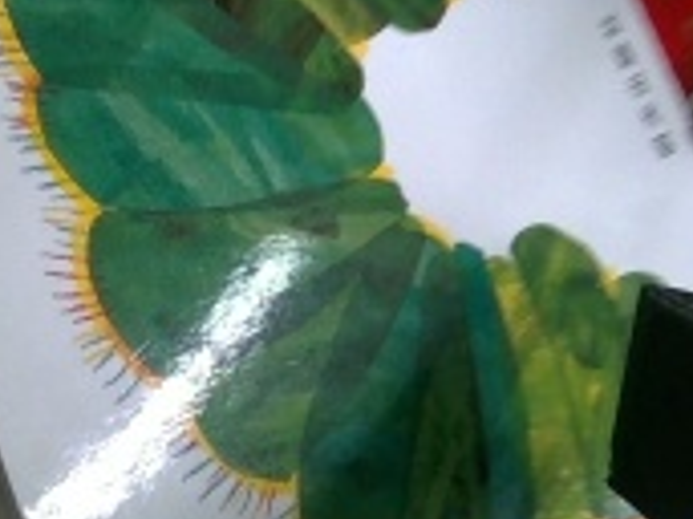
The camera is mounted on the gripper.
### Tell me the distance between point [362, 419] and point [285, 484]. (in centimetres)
That's roughly 1.2 centimetres.

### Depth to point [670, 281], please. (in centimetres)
13.7 centimetres from the camera.

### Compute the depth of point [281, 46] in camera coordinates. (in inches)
It's 4.1 inches away.

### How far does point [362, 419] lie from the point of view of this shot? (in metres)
Point [362, 419] sits about 0.099 metres away.

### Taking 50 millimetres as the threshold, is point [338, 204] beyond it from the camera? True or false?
True.

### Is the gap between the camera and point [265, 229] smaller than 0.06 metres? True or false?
False.

